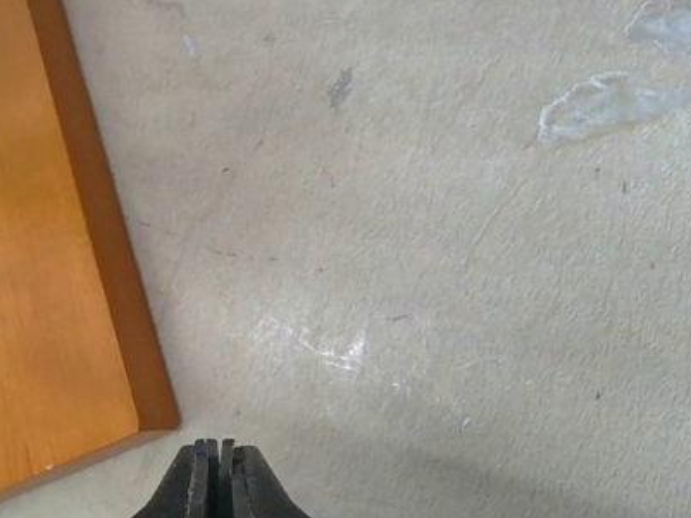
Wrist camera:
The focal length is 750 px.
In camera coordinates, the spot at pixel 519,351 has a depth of 18 centimeters.
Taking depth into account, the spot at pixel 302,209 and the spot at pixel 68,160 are 7 centimeters apart.
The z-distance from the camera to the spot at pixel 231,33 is 22 centimeters.
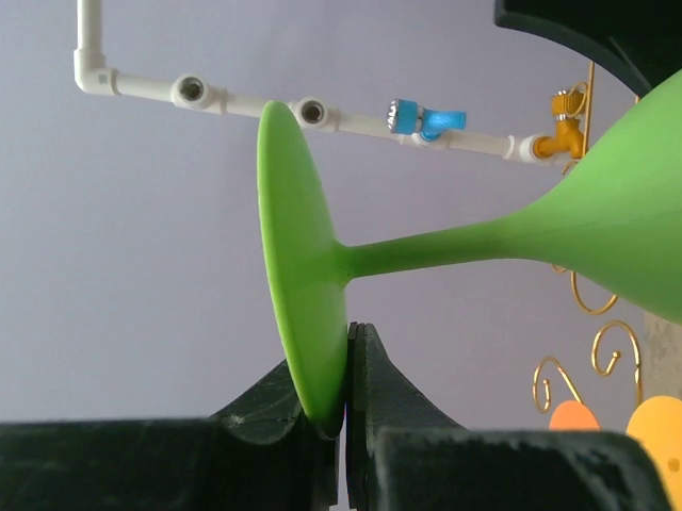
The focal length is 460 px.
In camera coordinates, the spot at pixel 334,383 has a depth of 9 centimeters.
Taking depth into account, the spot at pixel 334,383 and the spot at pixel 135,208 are 75 centimeters apart.
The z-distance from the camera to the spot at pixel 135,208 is 75 centimeters.
